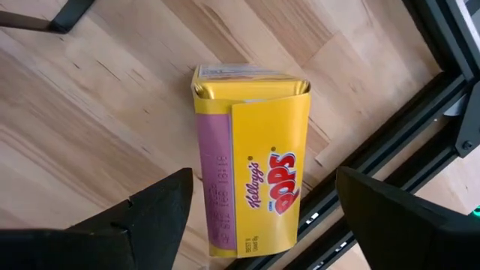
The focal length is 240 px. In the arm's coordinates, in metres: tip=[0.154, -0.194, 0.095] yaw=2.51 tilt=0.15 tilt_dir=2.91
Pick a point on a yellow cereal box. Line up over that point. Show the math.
Yellow cereal box: pixel (251, 162)
Where the gripper would land: (268, 176)
Error right in the picture ≈ -0.011 m
Error up in the picture ≈ 0.017 m
Picture right, in the arm's axes = (cos(yaw), sin(yaw)) = (cos(2.51), sin(2.51)) = (-0.807, 0.590)
Picture up, in the arm's axes = (-sin(yaw), cos(yaw)) = (-0.590, -0.807)
Move = error right × picture right + error up × picture up = -0.011 × (-0.807, 0.590) + 0.017 × (-0.590, -0.807) = (-0.001, -0.020) m
New position = tip + move = (0.154, -0.194) + (-0.001, -0.020) = (0.153, -0.214) m
Length of the move = √((-0.001)² + (-0.020)²) = 0.02002 m
Already lined up (within 0.02 m)? 0.02002 ≥ 0.02, so no
